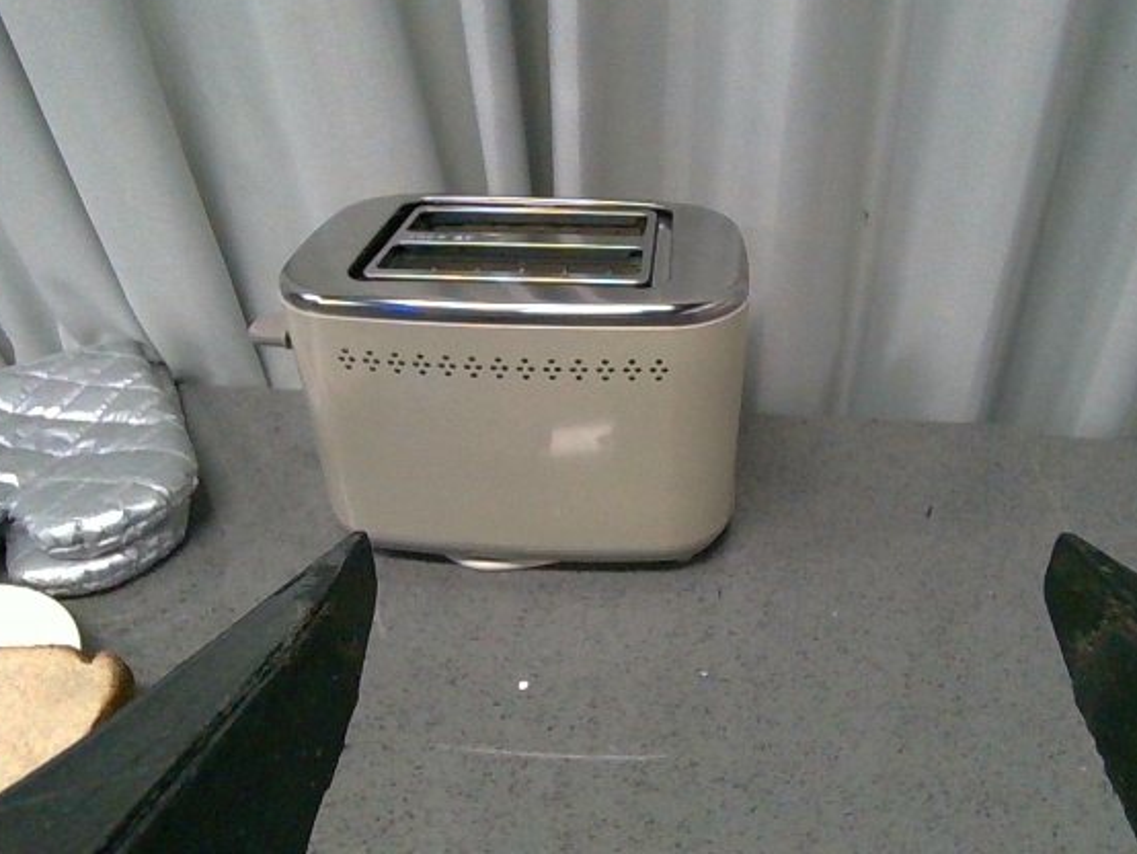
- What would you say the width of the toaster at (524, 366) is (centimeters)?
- 23.6 cm
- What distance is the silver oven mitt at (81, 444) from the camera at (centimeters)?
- 55.2 cm
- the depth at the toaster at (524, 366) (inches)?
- 16.2 in
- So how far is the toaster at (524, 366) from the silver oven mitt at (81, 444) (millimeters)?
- 354 mm
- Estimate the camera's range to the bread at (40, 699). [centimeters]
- 40.4 cm
